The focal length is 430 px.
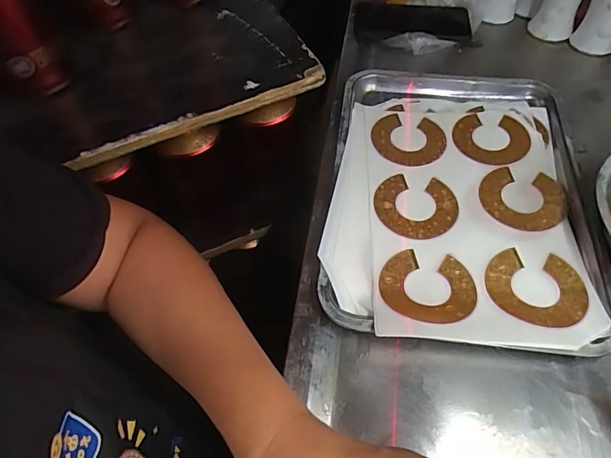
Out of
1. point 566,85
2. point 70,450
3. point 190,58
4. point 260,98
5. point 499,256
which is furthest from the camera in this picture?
point 566,85

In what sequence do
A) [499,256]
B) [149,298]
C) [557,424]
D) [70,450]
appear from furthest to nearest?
[499,256] > [557,424] > [149,298] > [70,450]

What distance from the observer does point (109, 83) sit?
0.49m

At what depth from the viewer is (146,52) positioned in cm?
52.0

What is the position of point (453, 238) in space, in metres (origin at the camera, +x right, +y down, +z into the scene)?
(0.144, 0.009, 0.416)

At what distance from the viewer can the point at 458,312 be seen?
363 mm

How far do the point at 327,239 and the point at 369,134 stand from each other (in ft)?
0.53

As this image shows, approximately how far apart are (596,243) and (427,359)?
0.653ft

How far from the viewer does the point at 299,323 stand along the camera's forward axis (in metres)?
0.38

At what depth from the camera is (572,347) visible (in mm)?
333

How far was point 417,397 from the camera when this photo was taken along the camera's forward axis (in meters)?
0.34

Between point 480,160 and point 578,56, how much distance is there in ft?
0.89

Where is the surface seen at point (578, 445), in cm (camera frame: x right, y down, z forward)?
(20.4, 16.2, 31.7)

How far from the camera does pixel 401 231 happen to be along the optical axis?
42.9 centimetres

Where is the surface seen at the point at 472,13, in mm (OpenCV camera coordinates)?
(252, -325, 649)

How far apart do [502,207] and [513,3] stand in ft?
1.25

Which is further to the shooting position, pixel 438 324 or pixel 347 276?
pixel 347 276

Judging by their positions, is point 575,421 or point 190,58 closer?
point 575,421

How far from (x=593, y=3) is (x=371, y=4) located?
308 millimetres

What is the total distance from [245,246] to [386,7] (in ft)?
1.40

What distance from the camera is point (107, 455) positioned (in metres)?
0.24

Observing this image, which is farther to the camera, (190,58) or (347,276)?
(190,58)

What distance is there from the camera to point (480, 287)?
0.38 m
